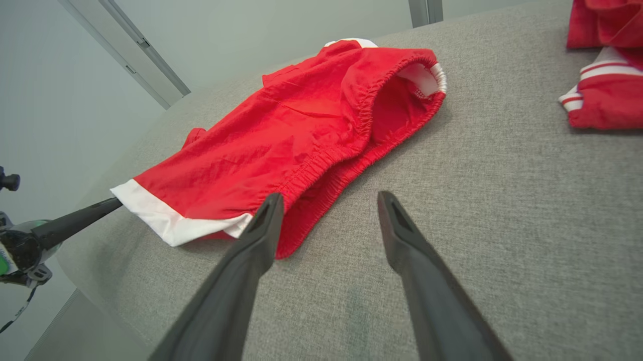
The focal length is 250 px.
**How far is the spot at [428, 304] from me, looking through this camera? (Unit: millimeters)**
67 millimeters

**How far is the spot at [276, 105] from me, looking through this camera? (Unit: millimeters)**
266 millimeters

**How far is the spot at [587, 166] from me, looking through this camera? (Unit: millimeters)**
131 millimeters

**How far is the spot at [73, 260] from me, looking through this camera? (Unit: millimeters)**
344 millimeters

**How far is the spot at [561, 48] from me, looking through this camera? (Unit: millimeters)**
190 millimeters

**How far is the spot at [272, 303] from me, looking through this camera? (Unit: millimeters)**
165 millimeters

